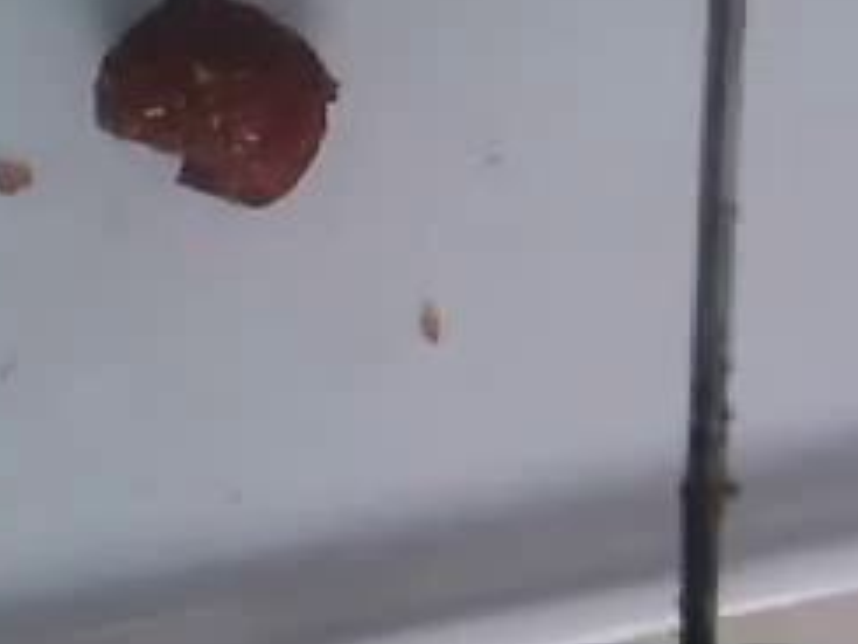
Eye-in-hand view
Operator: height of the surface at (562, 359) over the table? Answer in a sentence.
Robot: It's 0.0 inches up.
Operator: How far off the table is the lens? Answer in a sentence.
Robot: It's 9.0 inches up.
